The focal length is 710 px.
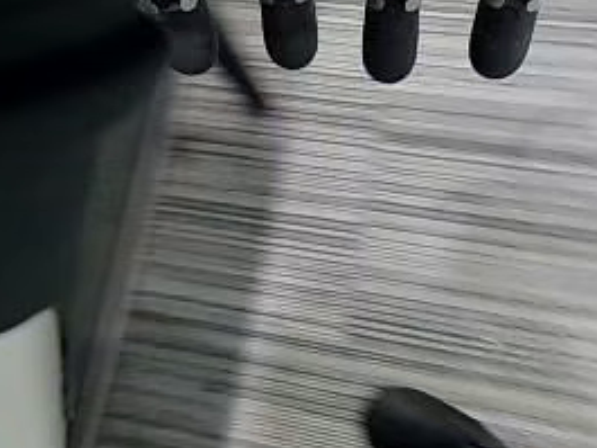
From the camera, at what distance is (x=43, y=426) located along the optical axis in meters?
0.085

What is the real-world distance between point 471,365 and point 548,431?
8.1 centimetres

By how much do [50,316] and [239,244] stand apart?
61.0 centimetres

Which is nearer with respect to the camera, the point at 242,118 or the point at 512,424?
the point at 512,424

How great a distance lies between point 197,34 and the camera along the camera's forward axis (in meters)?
0.156

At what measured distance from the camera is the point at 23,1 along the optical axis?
5.8cm

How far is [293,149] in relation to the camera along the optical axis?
701mm

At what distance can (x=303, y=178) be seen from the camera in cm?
69.1

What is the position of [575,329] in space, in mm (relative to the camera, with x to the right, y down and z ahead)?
(236, 90, 597)

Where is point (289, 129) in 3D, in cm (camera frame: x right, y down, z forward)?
(-1.0, -9.5, 70.8)

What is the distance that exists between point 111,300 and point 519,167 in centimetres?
39.0

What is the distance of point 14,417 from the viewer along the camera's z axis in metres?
0.079

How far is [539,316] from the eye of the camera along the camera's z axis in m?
0.607

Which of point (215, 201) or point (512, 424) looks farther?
point (215, 201)

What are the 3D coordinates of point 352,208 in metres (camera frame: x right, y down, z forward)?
(0.050, -0.015, 0.671)

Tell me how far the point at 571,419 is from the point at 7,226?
59.3 cm

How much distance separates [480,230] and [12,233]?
0.600 m

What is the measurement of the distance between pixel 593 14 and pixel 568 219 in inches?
8.08

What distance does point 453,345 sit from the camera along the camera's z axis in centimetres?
61.7

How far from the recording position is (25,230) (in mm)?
70
